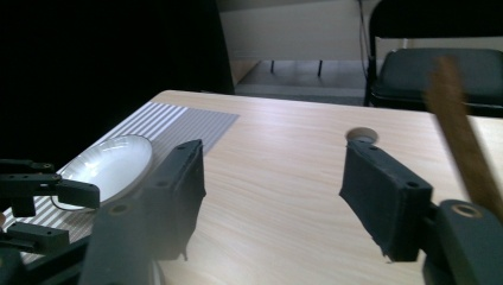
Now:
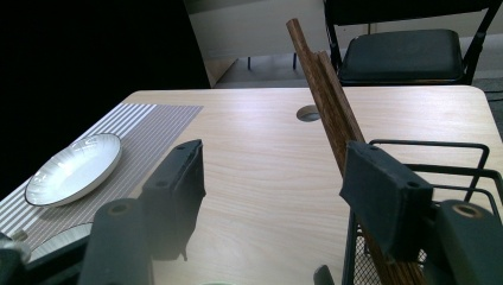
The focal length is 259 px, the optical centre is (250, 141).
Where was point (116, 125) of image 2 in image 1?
[144, 126]
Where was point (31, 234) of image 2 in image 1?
hidden
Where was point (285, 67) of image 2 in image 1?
[309, 73]
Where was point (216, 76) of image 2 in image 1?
[238, 77]
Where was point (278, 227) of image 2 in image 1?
[332, 271]
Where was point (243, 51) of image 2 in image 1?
[270, 54]
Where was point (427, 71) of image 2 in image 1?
[474, 95]
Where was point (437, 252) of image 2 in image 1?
on the gripper
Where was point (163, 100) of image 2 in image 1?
[194, 103]
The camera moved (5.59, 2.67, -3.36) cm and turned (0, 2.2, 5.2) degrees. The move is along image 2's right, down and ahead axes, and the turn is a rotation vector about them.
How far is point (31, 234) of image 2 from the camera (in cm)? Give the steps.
Match in image 1: hidden, so can't triangulate
Estimated depth: about 41.6 cm
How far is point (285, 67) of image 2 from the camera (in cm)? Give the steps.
Match in image 1: (309, 73)
Lens distortion: small
Without the rotation = (309, 73) rotated by (0, -2.2, -5.2) degrees = (292, 69)
Disparity in x = 292 - 285 = 7 px, too small to triangulate
Estimated depth: about 207.2 cm
